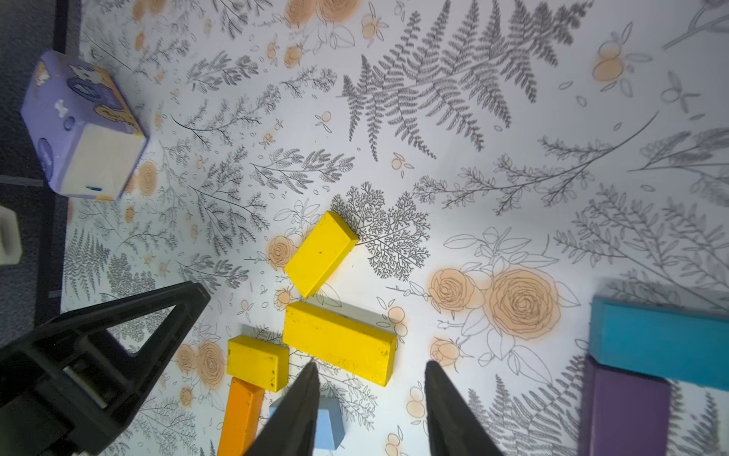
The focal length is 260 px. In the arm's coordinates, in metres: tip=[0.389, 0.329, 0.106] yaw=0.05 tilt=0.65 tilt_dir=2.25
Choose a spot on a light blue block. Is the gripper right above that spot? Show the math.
Light blue block: at (661, 342)
Spot straight below the gripper: (421, 315)
Offset right in the picture ≈ 0.114 m
Offset up in the picture ≈ 0.005 m, ignoring height (the point only appears below the landing spot because of the viewpoint)
Picture right, in the arm's axes = (cos(yaw), sin(yaw)) = (cos(0.05), sin(0.05)) = (0.999, 0.050)
Picture up, in the arm's axes = (-sin(yaw), cos(yaw)) = (-0.050, 0.999)
Move = offset right × picture right + offset up × picture up = 0.114 × (0.999, 0.050) + 0.005 × (-0.050, 0.999) = (0.114, 0.011) m
Goal = tip + move = (0.389, 0.329) + (0.114, 0.011) = (0.503, 0.340) m
Length of the move = √(0.114² + 0.011²) = 0.115 m
Lined up (within 0.02 m)? 0.115 ≥ 0.02, so no
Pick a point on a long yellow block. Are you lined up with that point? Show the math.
Long yellow block: at (338, 339)
Spot straight below the gripper: (421, 315)
Offset right in the picture ≈ -0.056 m
Offset up in the picture ≈ -0.018 m
Picture right, in the arm's axes = (cos(yaw), sin(yaw)) = (cos(0.05), sin(0.05)) = (0.999, 0.050)
Picture up, in the arm's axes = (-sin(yaw), cos(yaw)) = (-0.050, 0.999)
Move = offset right × picture right + offset up × picture up = -0.056 × (0.999, 0.050) + (-0.018) × (-0.050, 0.999) = (-0.055, -0.021) m
Goal = tip + move = (0.389, 0.329) + (-0.055, -0.021) = (0.334, 0.308) m
Length of the move = √((-0.055)² + (-0.021)²) = 0.059 m
Lined up (within 0.02 m)? 0.059 ≥ 0.02, so no
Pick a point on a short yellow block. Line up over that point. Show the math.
Short yellow block: at (256, 358)
Spot straight below the gripper: (421, 315)
Offset right in the picture ≈ -0.135 m
Offset up in the picture ≈ -0.046 m
Picture right, in the arm's axes = (cos(yaw), sin(yaw)) = (cos(0.05), sin(0.05)) = (0.999, 0.050)
Picture up, in the arm's axes = (-sin(yaw), cos(yaw)) = (-0.050, 0.999)
Move = offset right × picture right + offset up × picture up = -0.135 × (0.999, 0.050) + (-0.046) × (-0.050, 0.999) = (-0.133, -0.053) m
Goal = tip + move = (0.389, 0.329) + (-0.133, -0.053) = (0.256, 0.276) m
Length of the move = √((-0.133)² + (-0.053)²) = 0.143 m
Lined up to begin with (within 0.02 m)? 0.143 ≥ 0.02, so no
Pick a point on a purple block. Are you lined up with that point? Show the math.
Purple block: at (626, 399)
Spot straight below the gripper: (421, 315)
Offset right in the picture ≈ 0.102 m
Offset up in the picture ≈ -0.022 m
Picture right, in the arm's axes = (cos(yaw), sin(yaw)) = (cos(0.05), sin(0.05)) = (0.999, 0.050)
Picture up, in the arm's axes = (-sin(yaw), cos(yaw)) = (-0.050, 0.999)
Move = offset right × picture right + offset up × picture up = 0.102 × (0.999, 0.050) + (-0.022) × (-0.050, 0.999) = (0.103, -0.017) m
Goal = tip + move = (0.389, 0.329) + (0.103, -0.017) = (0.492, 0.312) m
Length of the move = √(0.103² + (-0.017)²) = 0.104 m
Lined up (within 0.02 m)? 0.104 ≥ 0.02, so no
